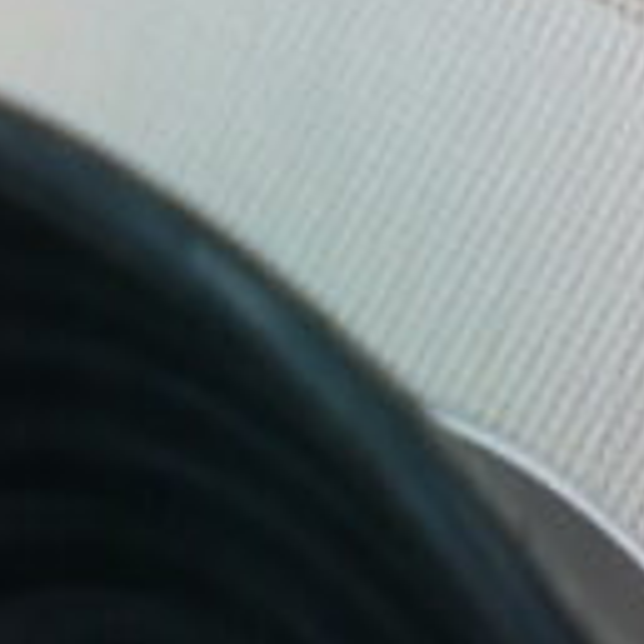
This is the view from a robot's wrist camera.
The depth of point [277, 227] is 18.4 centimeters.
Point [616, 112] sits 18.0 centimeters from the camera.
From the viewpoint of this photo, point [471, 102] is 18.3 centimeters away.
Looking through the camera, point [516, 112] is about 18.2 centimeters away.
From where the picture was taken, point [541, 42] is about 18.3 centimeters away.
